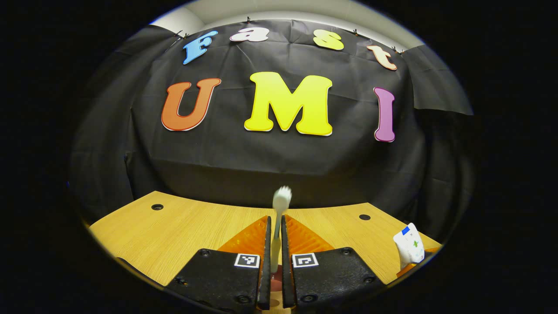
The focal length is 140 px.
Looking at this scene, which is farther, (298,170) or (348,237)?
(298,170)

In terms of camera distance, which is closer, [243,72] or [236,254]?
[236,254]

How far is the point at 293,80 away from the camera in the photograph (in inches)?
18.64

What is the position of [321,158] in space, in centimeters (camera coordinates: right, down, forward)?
(16.1, -0.7, 49.4)

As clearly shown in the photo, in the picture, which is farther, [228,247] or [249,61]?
[249,61]

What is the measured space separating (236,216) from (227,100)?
48.2 centimetres

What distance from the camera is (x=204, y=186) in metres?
0.480

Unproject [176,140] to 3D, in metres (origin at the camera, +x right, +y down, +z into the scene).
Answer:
(-0.417, -0.093, 0.459)

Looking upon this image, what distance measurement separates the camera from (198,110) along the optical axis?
18.10 inches

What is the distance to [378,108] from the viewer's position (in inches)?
18.60

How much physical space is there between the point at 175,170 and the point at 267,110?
0.465 m

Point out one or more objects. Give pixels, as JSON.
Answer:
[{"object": "pale toothbrush", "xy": [281, 199]}]

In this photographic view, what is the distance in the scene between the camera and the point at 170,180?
0.471 m

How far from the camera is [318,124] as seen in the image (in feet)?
1.595

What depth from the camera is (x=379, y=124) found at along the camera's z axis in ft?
1.569

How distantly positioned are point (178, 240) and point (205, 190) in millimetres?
277

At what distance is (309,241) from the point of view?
0.084m

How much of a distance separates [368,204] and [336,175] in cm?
26.6
